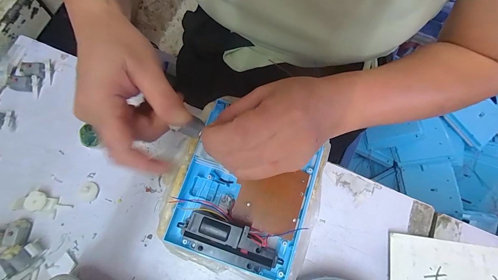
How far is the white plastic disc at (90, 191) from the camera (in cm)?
29.4
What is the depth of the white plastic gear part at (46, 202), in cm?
28.6
